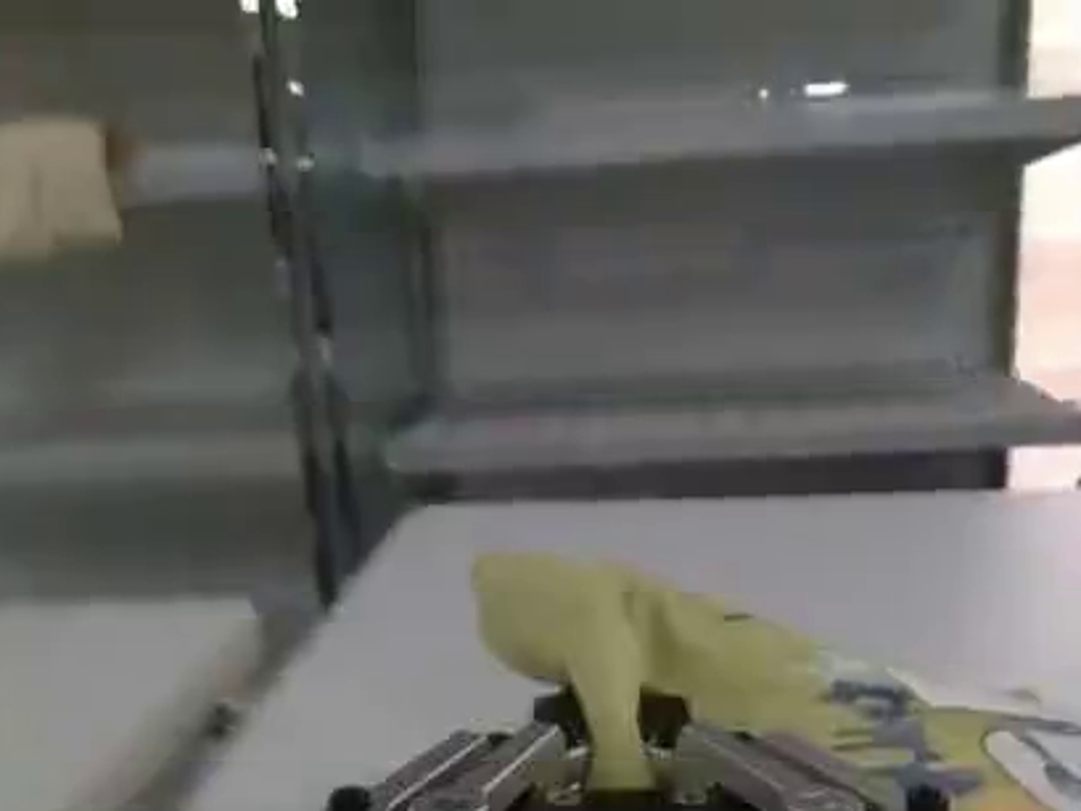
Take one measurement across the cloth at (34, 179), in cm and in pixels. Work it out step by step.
Physical size ≈ 16.3 cm
Edges: (25, 120), (47, 255)
Size in the image = sqrt((47 - 25)^2 + (255 - 120)^2) = 137 px
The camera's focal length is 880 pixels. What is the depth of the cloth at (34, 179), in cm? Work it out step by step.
Distance = focal length * physical size / size in the image = 880 * 16.3 / 137 = 104.7 cm
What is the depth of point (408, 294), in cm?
133.8
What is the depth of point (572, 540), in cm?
56.8
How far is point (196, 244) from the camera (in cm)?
144.1
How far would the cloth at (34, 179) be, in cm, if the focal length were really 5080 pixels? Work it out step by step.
Distance = focal length * physical size / size in the image = 5080 * 16.3 / 137 = 604.4 cm
